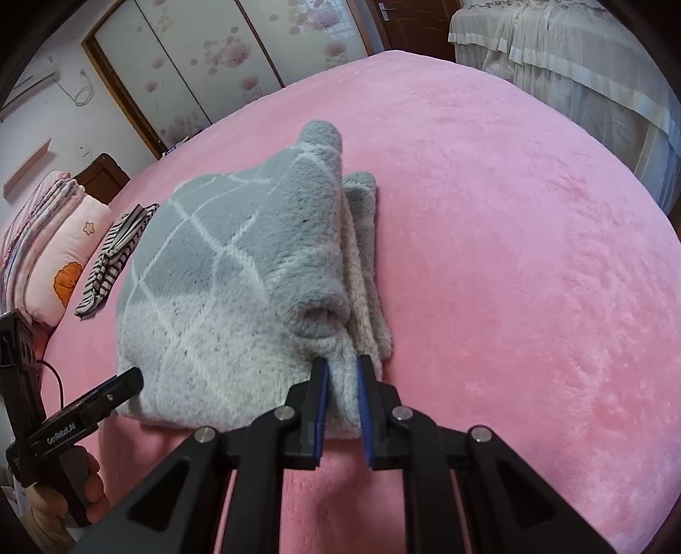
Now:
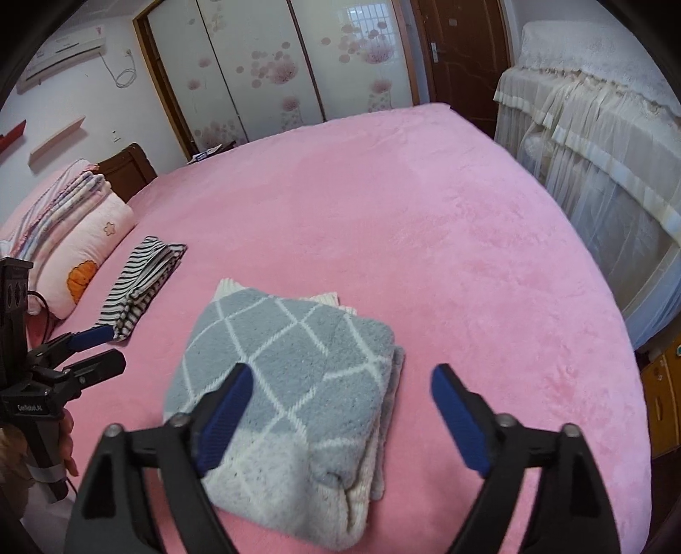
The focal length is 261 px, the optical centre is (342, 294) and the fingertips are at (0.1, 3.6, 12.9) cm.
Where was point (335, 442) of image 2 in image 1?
[294, 258]
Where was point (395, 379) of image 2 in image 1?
[370, 199]
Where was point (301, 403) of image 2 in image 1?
[242, 231]
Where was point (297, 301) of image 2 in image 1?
[249, 170]
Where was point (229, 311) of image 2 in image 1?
[179, 195]
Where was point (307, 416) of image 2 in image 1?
[251, 243]
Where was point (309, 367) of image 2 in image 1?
[253, 197]
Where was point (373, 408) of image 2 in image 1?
[327, 196]
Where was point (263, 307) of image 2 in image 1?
[214, 182]
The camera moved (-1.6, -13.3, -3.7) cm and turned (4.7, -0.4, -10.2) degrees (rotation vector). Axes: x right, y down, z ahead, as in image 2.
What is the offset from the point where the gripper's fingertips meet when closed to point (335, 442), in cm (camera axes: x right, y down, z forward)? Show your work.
Match in image 1: (294, 258)
Lens distortion: too large to triangulate
Depth by eye ≈ 17.4 cm
Right of the camera ≈ -0.5 cm
Down from the camera ≈ 11.1 cm
From the fingertips = (right, down, depth) - fingertips = (-0.5, 11.1, 17.4) - (0.1, 3.6, 12.9) = (-0.6, 7.5, 4.5) cm
Between the fingers? no
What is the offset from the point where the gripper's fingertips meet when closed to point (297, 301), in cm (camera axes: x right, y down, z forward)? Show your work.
Match in image 1: (249, 170)
Lens distortion: too large to triangulate
Depth by eye ≈ 29.6 cm
Right of the camera = (x - centre x) × depth / focal length = (297 - 342) × 29.6 / 261 = -5.1 cm
Down from the camera = (y - centre y) × depth / focal length = (301 - 294) × 29.6 / 261 = 0.8 cm
From the fingertips = (right, down, depth) - fingertips = (-5.1, 0.8, 29.6) - (0.1, 3.6, 12.9) = (-5.2, -2.8, 16.7) cm
Between the fingers? no
